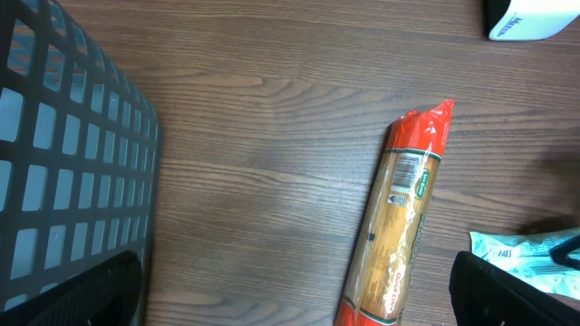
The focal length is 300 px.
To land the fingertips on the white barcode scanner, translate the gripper 28 centimeters to the right, 7 centimeters up and 32 centimeters forward.
